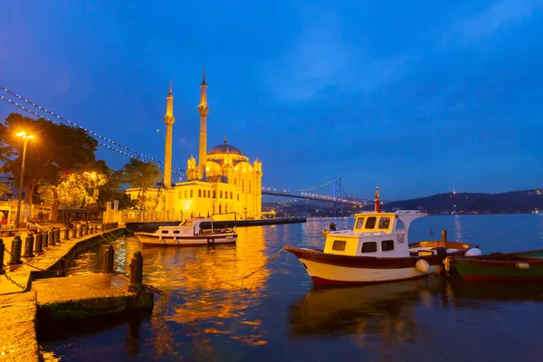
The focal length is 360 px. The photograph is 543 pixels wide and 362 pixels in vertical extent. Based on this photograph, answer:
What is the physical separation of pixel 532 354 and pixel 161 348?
7.61m

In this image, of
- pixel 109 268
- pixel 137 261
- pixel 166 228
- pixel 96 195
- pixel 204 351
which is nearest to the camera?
pixel 204 351

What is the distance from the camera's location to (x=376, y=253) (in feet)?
44.7

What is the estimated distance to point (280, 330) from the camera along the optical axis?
857cm

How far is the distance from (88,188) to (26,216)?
6.69 metres

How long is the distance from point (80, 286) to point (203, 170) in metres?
69.8

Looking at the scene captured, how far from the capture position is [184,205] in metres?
71.9

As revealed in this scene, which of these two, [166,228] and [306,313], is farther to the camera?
[166,228]

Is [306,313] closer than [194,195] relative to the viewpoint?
Yes

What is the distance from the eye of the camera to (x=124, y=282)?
400 inches

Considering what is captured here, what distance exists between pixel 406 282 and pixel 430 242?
234 inches

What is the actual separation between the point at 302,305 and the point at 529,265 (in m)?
9.58

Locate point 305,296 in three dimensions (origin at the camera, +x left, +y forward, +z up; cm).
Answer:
(-116, 1219, -394)

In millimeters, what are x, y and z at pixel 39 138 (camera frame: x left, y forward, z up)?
(24019, 36938, 4354)

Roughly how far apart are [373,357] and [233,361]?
276 cm

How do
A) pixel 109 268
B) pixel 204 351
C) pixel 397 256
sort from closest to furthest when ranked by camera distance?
1. pixel 204 351
2. pixel 109 268
3. pixel 397 256

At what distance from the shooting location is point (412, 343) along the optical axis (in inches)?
310

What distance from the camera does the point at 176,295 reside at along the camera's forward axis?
11.7 metres

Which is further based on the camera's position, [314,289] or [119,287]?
[314,289]

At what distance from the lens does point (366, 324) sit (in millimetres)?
9086

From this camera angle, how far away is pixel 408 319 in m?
9.59

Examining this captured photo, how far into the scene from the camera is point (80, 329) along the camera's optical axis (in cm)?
795

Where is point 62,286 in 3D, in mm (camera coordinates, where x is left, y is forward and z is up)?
(5469, 9359, -2764)
